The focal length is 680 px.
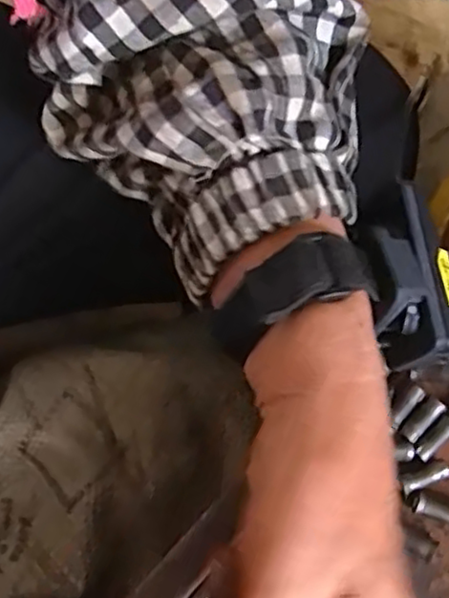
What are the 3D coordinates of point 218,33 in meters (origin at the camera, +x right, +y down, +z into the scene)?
(-0.002, -0.097, 0.270)

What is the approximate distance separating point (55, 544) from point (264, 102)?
224mm

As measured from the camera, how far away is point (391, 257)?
0.254 m

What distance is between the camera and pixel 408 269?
0.253 m

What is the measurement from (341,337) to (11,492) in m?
0.202

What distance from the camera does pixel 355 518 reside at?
7.74 inches

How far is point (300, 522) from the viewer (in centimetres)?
19.5

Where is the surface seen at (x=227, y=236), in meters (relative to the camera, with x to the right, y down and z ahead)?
(0.002, -0.021, 0.251)

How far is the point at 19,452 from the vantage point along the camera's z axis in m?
0.342

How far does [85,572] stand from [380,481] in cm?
18.1

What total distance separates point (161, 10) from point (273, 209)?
0.082m

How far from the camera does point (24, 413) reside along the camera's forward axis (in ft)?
1.128

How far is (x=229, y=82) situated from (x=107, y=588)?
23.8cm

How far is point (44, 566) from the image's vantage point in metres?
0.320

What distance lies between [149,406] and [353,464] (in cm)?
15.8

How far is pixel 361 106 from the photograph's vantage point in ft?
1.056

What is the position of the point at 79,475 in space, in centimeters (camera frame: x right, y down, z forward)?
(-7.1, 8.8, 33.0)

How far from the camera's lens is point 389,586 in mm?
197
